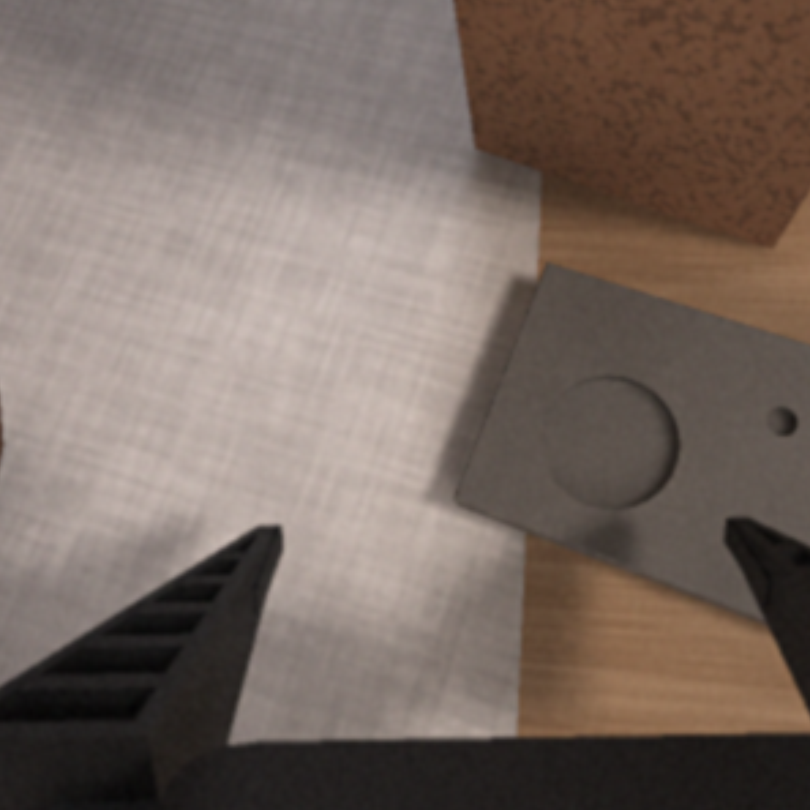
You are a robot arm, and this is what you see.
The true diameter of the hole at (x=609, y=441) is 31 mm.
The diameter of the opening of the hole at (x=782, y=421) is 7 mm.
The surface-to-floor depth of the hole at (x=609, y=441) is 3 mm.
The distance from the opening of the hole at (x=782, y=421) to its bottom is 3 mm.
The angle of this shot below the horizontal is 72 deg.
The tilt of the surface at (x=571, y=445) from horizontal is 0 deg.
